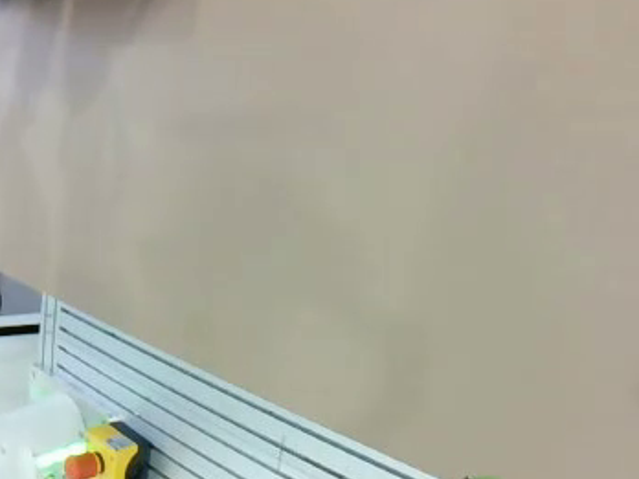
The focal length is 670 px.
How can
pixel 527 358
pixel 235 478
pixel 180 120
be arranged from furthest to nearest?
pixel 235 478 > pixel 180 120 > pixel 527 358

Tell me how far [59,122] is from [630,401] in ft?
2.041

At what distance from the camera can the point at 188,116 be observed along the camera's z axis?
555 millimetres

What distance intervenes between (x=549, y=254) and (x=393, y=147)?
4.92 inches

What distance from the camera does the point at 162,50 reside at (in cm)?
57.8

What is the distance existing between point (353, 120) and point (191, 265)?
195mm

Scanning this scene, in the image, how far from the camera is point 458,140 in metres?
0.402

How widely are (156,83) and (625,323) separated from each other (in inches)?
17.24

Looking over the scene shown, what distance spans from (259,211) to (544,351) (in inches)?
9.37

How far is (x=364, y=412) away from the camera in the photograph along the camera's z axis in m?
0.445

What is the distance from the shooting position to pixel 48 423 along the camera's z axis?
2.837ft

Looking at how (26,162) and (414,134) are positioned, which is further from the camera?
(26,162)

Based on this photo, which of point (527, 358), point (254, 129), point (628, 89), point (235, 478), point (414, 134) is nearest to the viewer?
point (628, 89)

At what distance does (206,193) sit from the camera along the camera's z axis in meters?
0.541

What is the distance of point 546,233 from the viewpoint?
36.7cm

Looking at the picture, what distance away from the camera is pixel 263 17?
1.644 feet

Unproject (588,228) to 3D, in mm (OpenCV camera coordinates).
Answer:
(150, -8, 352)

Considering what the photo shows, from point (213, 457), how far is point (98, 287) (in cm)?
25.1

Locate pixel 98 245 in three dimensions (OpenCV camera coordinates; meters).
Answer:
(-0.221, 0.003, 0.643)

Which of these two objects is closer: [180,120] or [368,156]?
[368,156]

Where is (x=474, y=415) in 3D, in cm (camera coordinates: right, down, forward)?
(9.7, 10.7, 39.4)

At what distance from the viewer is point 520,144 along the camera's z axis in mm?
377

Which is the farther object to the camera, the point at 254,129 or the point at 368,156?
the point at 254,129
